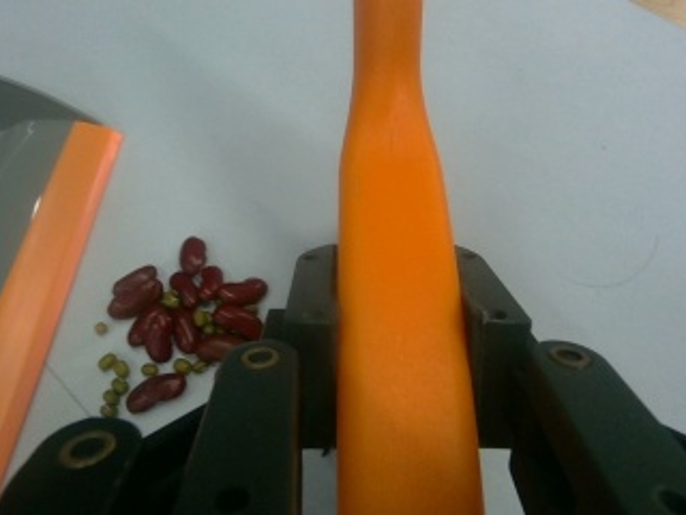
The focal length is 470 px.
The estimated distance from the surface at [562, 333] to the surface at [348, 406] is 10.6 centimeters.
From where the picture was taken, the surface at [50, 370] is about 14.0 centimeters away.
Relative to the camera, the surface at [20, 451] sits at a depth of 13.0 centimeters.
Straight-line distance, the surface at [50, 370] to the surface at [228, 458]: 11.7 centimeters.
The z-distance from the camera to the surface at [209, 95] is 19.1 centimeters.
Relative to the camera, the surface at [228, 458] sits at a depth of 5.2 centimeters.
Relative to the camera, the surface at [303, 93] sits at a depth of 19.4 centimeters.
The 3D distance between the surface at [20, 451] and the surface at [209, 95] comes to 14.0 centimeters.
